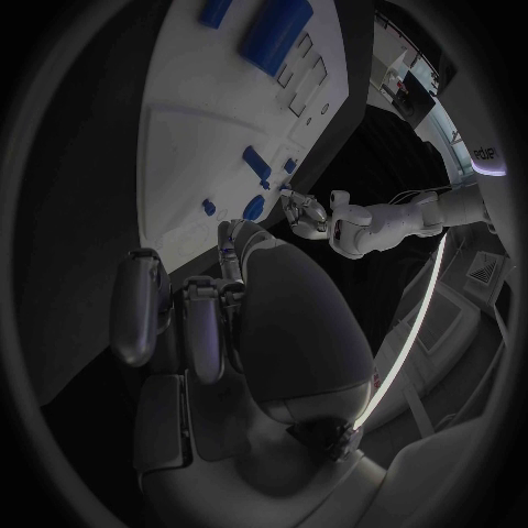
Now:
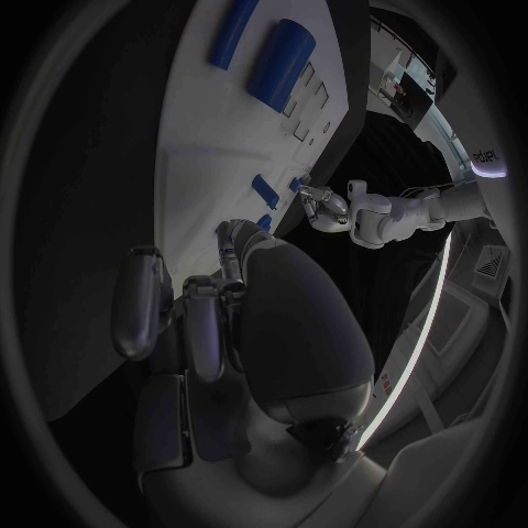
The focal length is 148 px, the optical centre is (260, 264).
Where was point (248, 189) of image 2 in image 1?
[238, 161]
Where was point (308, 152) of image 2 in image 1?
[305, 133]
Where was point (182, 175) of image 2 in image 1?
[165, 134]
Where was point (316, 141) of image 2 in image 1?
[313, 121]
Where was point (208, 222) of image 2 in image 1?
[195, 193]
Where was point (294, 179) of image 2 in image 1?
[289, 160]
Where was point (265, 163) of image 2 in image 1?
[258, 134]
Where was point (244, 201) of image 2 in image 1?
[235, 174]
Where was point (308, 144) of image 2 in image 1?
[305, 123]
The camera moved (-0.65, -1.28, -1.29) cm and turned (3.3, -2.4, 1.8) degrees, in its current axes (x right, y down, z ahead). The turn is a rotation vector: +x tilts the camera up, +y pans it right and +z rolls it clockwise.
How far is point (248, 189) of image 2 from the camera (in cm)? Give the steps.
Same point in image 1: (238, 161)
Lens distortion: too large to triangulate
Estimated depth ≈ 18.3 cm
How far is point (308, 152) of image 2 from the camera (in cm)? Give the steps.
Same point in image 1: (305, 133)
Lens distortion: too large to triangulate
Estimated depth ≈ 26.1 cm
